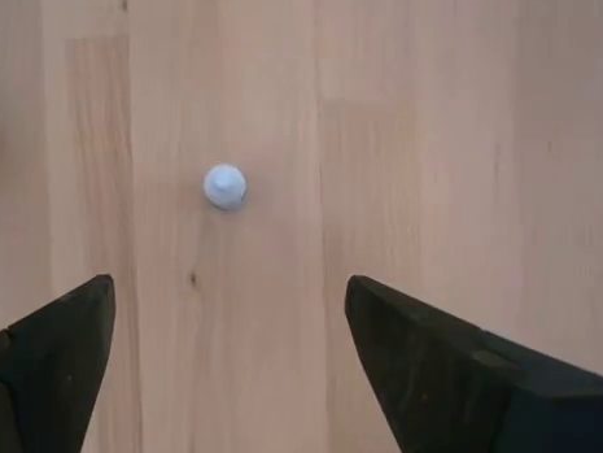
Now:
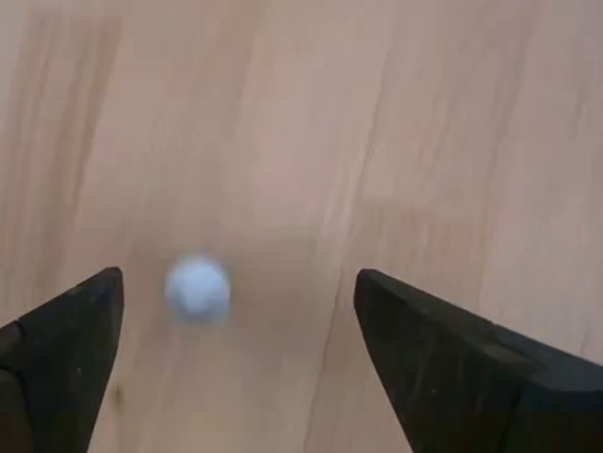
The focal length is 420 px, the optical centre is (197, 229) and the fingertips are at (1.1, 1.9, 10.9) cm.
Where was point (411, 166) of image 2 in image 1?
[350, 66]
